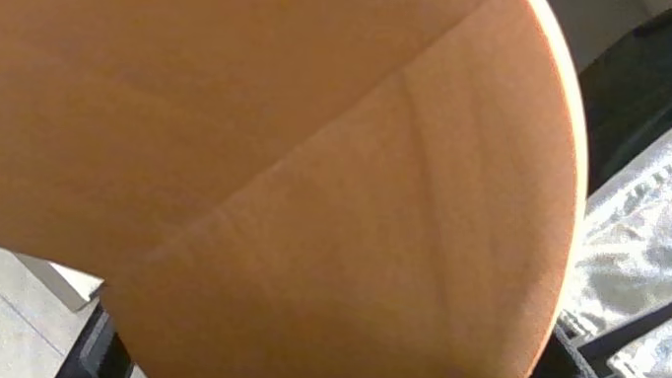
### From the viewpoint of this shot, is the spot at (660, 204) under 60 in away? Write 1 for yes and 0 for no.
1

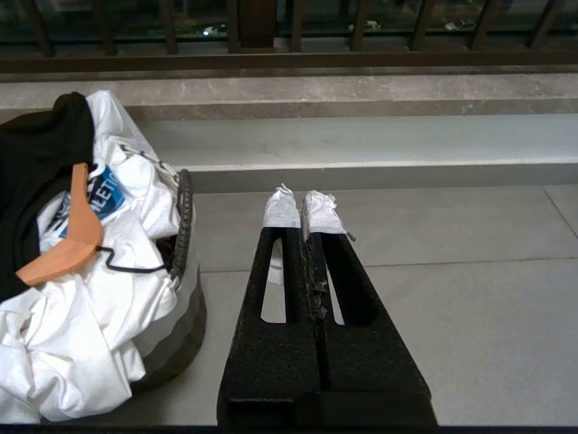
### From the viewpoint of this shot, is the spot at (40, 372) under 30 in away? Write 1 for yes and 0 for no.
1

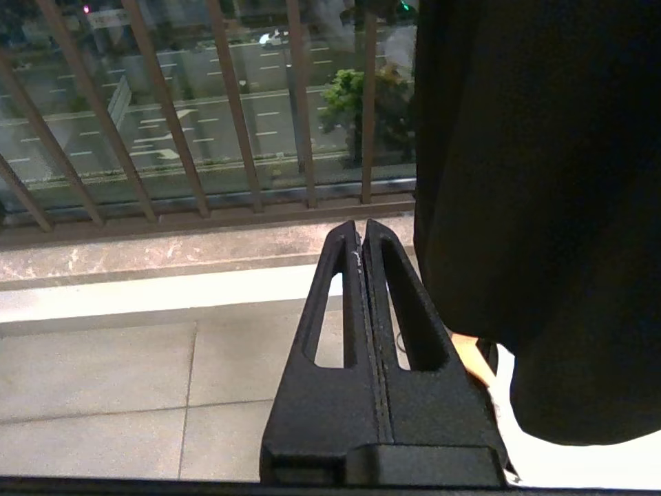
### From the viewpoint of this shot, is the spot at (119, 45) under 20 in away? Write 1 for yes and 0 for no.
0

